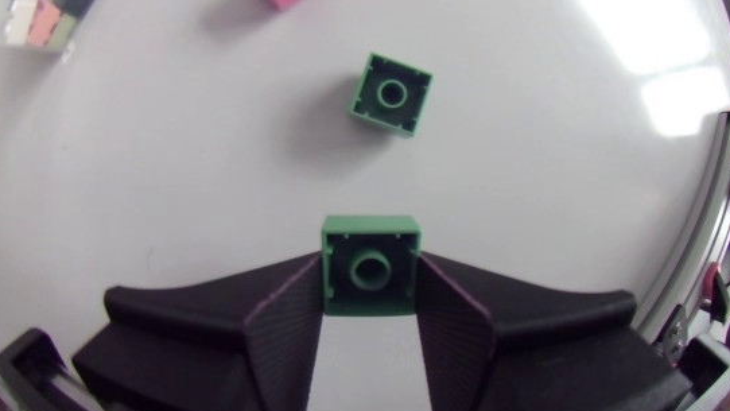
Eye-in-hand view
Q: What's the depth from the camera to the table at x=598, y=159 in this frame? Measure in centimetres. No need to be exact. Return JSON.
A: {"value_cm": 16}
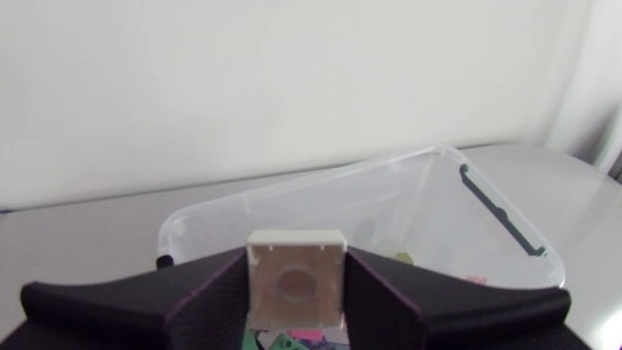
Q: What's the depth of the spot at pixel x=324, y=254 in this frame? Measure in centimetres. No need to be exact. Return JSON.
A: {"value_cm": 10}
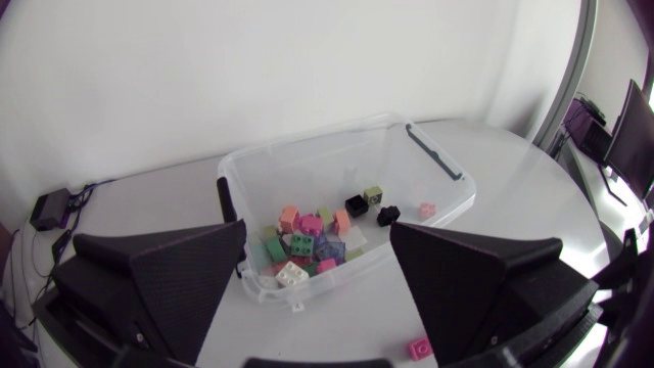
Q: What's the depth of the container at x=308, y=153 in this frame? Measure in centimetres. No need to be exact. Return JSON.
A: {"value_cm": 32}
